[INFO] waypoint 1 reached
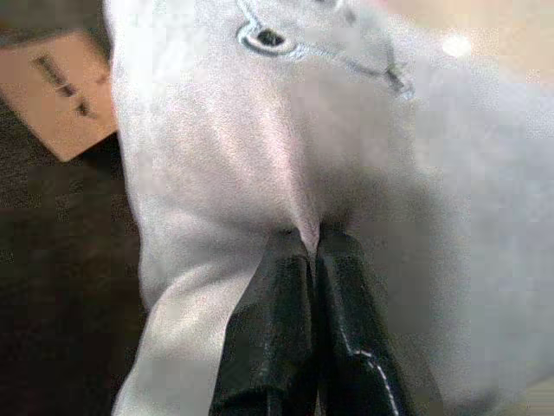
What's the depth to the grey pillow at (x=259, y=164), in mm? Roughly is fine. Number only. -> 92
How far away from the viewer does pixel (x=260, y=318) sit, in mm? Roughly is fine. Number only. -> 62
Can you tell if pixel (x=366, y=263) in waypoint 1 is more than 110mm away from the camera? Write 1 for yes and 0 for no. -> 0
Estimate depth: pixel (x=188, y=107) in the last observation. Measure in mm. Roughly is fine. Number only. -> 100
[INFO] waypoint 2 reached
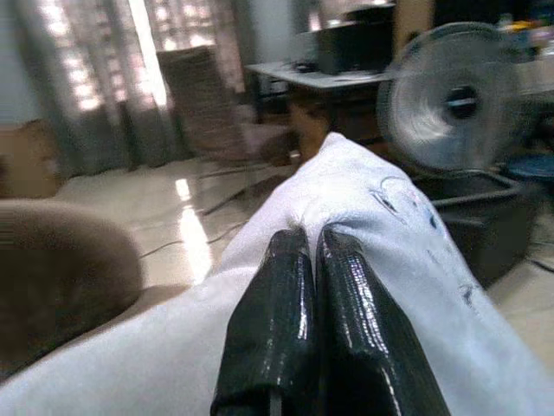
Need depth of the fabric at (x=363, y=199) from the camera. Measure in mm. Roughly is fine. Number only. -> 129
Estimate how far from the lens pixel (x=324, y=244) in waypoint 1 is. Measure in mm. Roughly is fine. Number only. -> 87
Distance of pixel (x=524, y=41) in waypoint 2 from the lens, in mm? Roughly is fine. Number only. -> 1192
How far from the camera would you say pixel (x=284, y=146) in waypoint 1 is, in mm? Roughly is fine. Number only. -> 93
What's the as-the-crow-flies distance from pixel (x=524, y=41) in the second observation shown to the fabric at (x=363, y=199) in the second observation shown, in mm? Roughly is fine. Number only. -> 1444
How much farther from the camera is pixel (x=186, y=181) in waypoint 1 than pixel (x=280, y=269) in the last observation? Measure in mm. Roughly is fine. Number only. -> 25
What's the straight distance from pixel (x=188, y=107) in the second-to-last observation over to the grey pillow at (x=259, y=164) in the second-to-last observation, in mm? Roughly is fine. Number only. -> 28
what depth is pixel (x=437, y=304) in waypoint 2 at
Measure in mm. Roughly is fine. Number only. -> 111
